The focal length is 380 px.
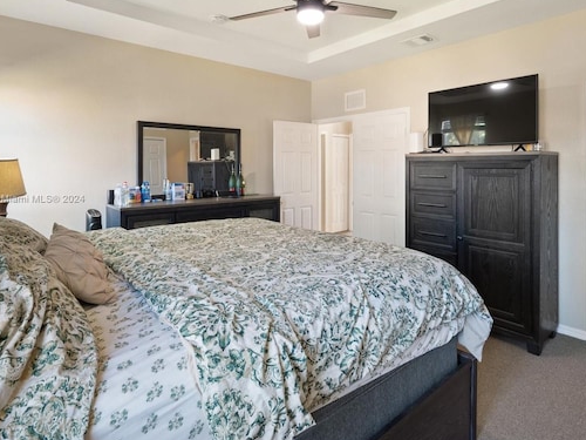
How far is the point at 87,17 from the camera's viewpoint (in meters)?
3.20

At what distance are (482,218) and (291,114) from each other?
3.08 metres

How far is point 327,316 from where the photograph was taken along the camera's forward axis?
134 centimetres

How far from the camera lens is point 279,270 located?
174 centimetres

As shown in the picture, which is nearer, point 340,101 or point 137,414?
point 137,414

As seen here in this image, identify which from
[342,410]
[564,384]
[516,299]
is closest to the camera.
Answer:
[342,410]

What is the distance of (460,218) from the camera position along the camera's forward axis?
3.23 m

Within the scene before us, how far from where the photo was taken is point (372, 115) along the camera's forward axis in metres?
4.58

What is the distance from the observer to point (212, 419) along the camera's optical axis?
1.00 metres

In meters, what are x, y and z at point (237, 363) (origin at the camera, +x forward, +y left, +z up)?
(1.06, 0.15, -0.39)

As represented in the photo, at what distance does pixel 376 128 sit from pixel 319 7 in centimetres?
228

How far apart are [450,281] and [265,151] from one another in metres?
3.60

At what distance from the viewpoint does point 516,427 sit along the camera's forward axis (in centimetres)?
207

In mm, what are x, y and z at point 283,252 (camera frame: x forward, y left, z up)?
(2096, 51, -177)

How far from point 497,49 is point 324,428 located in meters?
3.57

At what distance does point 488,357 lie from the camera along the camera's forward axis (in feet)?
9.30

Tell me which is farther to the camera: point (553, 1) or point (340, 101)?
point (340, 101)

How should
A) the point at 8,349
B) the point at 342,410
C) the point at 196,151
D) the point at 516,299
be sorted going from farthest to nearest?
1. the point at 196,151
2. the point at 516,299
3. the point at 342,410
4. the point at 8,349

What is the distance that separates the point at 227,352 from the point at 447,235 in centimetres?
278

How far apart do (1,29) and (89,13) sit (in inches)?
30.7

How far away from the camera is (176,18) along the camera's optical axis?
3.48 m

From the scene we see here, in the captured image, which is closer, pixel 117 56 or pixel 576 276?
pixel 576 276

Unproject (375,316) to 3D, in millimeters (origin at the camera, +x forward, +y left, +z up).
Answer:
(1452, -320, -366)
